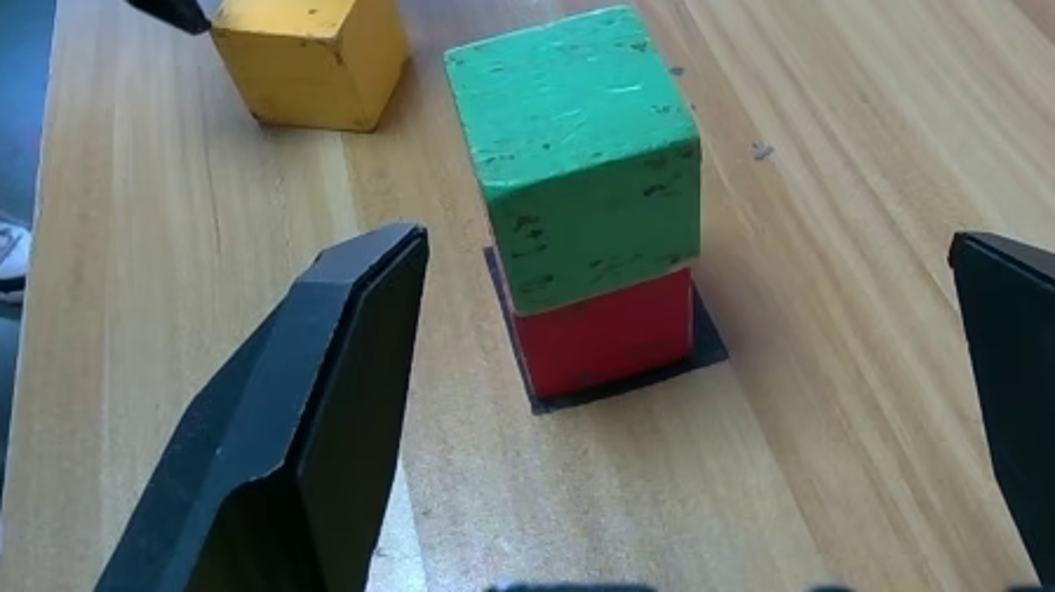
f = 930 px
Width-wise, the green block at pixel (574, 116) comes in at 4.0 centimeters.
